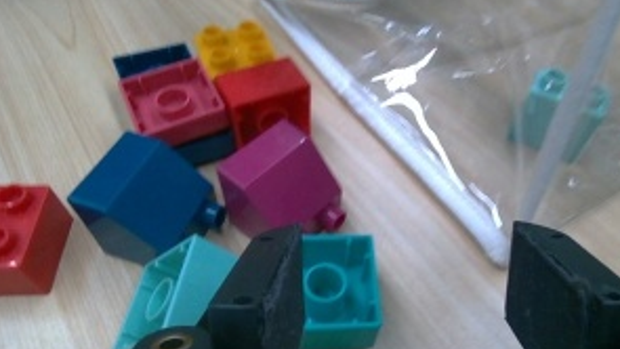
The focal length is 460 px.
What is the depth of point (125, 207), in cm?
13.8
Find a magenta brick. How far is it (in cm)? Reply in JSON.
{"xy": [282, 190], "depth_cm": 15.2}
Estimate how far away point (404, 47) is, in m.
0.242
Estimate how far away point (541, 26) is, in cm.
26.9
